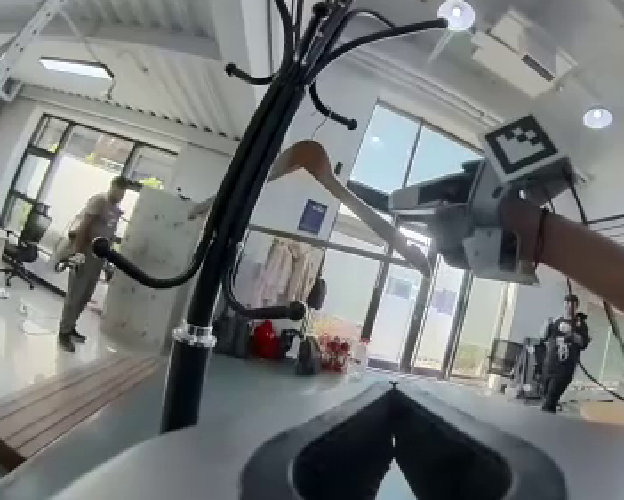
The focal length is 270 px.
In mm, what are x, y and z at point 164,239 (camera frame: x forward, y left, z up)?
(3251, 1797, 123)

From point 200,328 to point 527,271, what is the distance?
380 millimetres

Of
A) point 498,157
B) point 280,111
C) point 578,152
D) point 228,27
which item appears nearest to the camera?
point 498,157

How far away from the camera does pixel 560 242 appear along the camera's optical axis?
0.182 meters

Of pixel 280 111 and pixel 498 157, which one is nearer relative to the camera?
pixel 498 157

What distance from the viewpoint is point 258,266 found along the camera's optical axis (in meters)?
3.549

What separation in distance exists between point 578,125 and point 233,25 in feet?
20.392

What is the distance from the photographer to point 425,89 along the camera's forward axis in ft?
12.703

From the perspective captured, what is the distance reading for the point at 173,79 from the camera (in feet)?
8.958

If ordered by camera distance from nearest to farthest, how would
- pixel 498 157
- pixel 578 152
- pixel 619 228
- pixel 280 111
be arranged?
1. pixel 498 157
2. pixel 280 111
3. pixel 619 228
4. pixel 578 152

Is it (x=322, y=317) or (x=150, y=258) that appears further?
(x=322, y=317)

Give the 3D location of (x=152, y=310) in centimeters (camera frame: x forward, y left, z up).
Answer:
(314.8, 193.6, -70.6)

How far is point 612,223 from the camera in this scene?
9.838ft

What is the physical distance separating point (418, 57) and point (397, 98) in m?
0.826

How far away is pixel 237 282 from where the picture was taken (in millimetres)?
3526

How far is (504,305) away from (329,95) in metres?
4.858

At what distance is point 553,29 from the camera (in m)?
2.213

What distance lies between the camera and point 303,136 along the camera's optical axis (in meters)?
3.872

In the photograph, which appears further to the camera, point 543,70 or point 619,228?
point 619,228

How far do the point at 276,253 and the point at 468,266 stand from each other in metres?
3.262

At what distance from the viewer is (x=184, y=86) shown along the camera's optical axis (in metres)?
2.830

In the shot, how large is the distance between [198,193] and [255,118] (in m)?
3.752

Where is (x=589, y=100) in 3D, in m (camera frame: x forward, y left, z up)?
(2.783, -4.815, 2.842)
